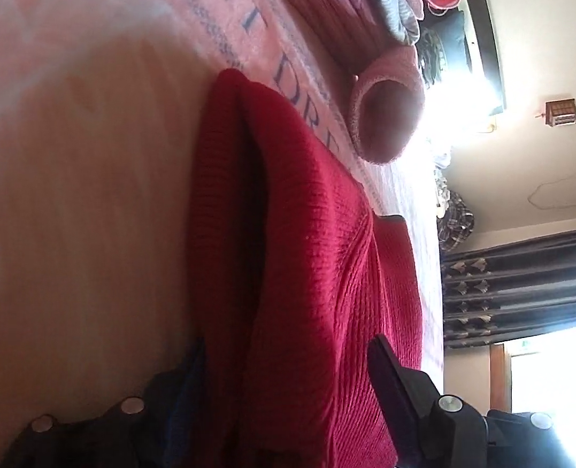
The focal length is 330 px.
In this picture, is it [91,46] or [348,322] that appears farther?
[348,322]

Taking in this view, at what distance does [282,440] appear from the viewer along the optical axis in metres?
0.08

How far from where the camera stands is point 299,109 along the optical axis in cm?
23.3

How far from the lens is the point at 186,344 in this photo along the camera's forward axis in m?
0.11

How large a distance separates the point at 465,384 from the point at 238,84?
2.98m

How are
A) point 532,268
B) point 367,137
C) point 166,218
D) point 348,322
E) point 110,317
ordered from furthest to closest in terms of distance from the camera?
point 532,268 > point 367,137 > point 348,322 > point 166,218 > point 110,317

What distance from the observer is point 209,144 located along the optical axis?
0.13 metres

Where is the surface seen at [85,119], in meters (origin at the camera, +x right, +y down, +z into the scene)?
(-0.062, -0.036, 0.083)

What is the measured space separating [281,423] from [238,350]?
0.03 metres

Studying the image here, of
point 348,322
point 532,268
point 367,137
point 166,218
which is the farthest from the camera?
point 532,268

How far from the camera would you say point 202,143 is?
0.425ft

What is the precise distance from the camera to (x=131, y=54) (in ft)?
0.33

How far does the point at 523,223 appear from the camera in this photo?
2599 millimetres

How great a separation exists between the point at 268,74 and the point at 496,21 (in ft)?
5.88

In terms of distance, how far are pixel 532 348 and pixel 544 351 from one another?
13.0 cm

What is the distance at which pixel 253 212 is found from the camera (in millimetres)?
128

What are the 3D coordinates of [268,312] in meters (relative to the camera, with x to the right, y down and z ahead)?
(-0.006, 0.023, 0.096)

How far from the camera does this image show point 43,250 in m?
0.07

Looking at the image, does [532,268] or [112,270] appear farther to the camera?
[532,268]

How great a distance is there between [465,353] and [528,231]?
1342 millimetres

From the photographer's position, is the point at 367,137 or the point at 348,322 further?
the point at 367,137

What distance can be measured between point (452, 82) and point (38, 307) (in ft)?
6.13

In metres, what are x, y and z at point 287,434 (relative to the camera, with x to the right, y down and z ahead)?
(0.000, 0.058, 0.084)
